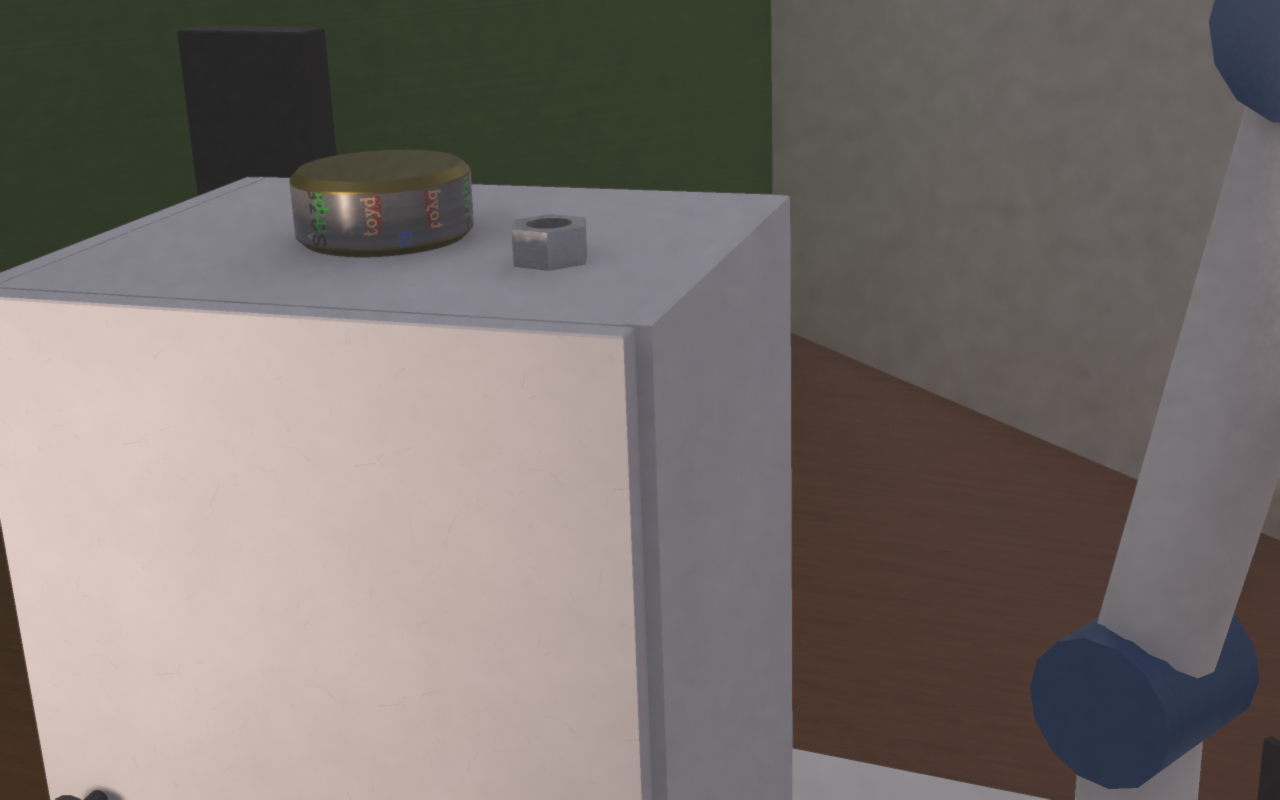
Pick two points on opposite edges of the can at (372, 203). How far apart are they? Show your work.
Actual size ~ 8.2 cm
Edges: (292, 210), (471, 196)
Apparent size = sqrt((471 - 292)**2 + (210 - 196)**2) = 180 px
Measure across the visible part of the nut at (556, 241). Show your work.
Actual size ~ 3.2 cm
Edges: (512, 244), (586, 240)
Apparent size = sqrt((586 - 512)**2 + (244 - 240)**2) = 74 px
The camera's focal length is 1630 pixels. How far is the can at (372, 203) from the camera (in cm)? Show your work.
Distance from the camera = focal length * actual size / apparent size = 1630 * 8.2 / 180 = 74.3 cm
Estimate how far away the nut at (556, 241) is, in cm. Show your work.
Distance from the camera = focal length * actual size / apparent size = 1630 * 3.2 / 74 = 70.5 cm
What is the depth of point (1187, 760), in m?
0.976
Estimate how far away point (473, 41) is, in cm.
444.1
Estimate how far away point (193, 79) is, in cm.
333.2
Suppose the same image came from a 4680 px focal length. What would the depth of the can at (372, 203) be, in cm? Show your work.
Distance from the camera = focal length * actual size / apparent size = 4680 * 8.2 / 180 = 213.2 cm
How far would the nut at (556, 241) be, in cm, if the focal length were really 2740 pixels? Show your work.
Distance from the camera = focal length * actual size / apparent size = 2740 * 3.2 / 74 = 118.5 cm
